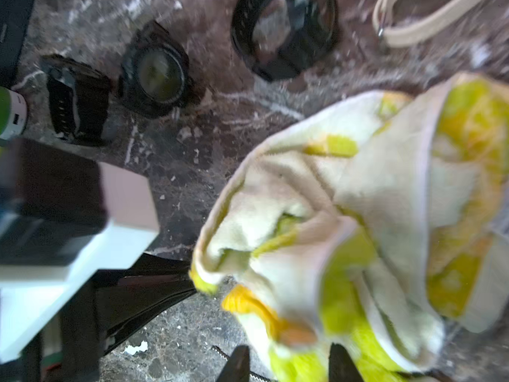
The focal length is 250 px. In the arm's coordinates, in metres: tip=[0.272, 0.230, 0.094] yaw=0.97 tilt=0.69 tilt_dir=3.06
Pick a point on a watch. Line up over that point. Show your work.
Watch: at (310, 0)
Spot straight below the gripper: (332, 308)
Error right in the image ≈ 0.000 m
Error up in the image ≈ 0.171 m
Image right, in the arm's axes = (cos(yaw), sin(yaw)) = (cos(0.97), sin(0.97)) = (0.565, 0.825)
Image up, in the arm's axes = (-sin(yaw), cos(yaw)) = (-0.825, 0.565)
Move = error right × image right + error up × image up = 0.000 × (0.565, 0.825) + 0.171 × (-0.825, 0.565) = (-0.141, 0.097) m
Target = tip + move = (0.272, 0.230) + (-0.141, 0.097) = (0.131, 0.327) m
Length of the move = √((-0.141)² + 0.097²) = 0.171 m
Lined up before the move (within 0.02 m)? 0.171 ≥ 0.02, so no
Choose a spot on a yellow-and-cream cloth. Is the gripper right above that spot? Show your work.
Yellow-and-cream cloth: at (407, 265)
Spot straight below the gripper: (332, 308)
Error right in the image ≈ 0.045 m
Error up in the image ≈ 0.031 m
Image right, in the arm's axes = (cos(yaw), sin(yaw)) = (cos(0.97), sin(0.97)) = (0.565, 0.825)
Image up, in the arm's axes = (-sin(yaw), cos(yaw)) = (-0.825, 0.565)
Move = error right × image right + error up × image up = 0.045 × (0.565, 0.825) + 0.031 × (-0.825, 0.565) = (0.000, 0.055) m
Target = tip + move = (0.272, 0.230) + (0.000, 0.055) = (0.272, 0.285) m
Length of the move = √(0.000² + 0.055²) = 0.055 m
Lined up (within 0.02 m)? 0.055 ≥ 0.02, so no
